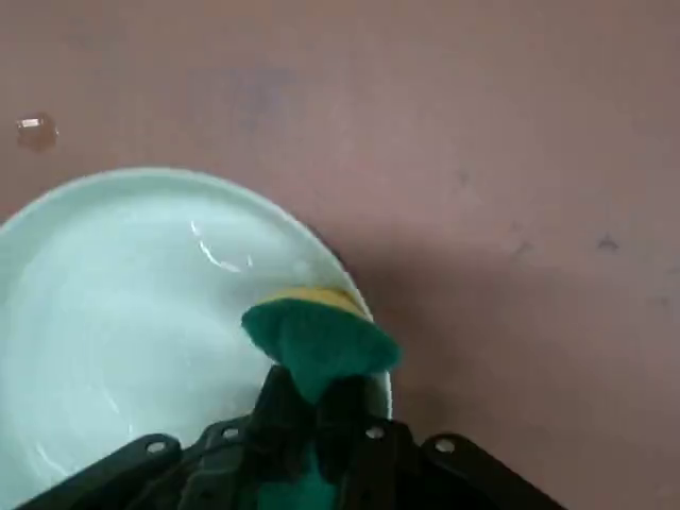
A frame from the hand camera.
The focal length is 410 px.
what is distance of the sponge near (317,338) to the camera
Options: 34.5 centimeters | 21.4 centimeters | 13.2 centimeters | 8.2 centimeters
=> 13.2 centimeters
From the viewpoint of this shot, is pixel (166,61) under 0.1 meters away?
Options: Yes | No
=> No
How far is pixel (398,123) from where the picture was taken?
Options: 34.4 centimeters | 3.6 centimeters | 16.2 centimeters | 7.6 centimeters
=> 16.2 centimeters
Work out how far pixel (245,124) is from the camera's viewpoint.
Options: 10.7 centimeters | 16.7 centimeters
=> 16.7 centimeters
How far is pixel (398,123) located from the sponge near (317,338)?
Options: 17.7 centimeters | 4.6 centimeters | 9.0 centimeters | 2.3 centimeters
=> 9.0 centimeters
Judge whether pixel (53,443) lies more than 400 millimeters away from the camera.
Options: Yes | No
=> No
